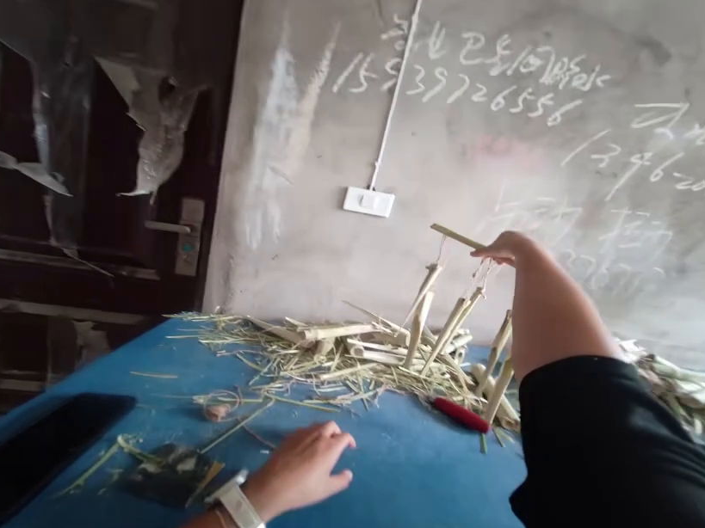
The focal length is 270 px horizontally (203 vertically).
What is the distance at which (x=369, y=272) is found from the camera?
29.74 inches

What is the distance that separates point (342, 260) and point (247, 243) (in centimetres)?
25.4

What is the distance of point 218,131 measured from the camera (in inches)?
32.15

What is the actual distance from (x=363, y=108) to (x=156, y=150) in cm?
53.3

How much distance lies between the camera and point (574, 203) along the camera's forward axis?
740 millimetres

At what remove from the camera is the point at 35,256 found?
2.903 feet

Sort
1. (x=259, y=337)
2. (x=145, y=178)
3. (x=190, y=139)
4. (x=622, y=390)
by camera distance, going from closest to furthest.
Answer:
(x=622, y=390) → (x=259, y=337) → (x=145, y=178) → (x=190, y=139)

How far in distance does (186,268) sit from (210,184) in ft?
1.20

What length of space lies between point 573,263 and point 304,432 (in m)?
0.92

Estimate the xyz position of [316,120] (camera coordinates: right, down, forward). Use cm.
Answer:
(-8.2, -42.9, 63.9)

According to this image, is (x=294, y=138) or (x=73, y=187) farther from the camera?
(x=73, y=187)

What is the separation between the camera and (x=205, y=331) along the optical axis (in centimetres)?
60.6

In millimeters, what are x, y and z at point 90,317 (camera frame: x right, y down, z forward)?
(-863, 236, 878)

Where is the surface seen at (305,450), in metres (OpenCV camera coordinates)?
(-0.048, 0.257, 0.264)

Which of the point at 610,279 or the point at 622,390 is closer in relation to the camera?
the point at 622,390

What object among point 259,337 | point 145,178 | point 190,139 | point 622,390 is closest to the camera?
point 622,390

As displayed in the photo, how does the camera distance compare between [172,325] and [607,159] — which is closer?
[172,325]

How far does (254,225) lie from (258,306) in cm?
29.4

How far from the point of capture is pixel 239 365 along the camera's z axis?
0.49m

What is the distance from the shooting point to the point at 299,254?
28.43 inches

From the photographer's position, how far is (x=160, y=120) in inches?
28.29

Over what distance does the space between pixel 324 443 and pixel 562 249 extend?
0.87 metres

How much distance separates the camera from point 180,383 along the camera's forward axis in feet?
1.38
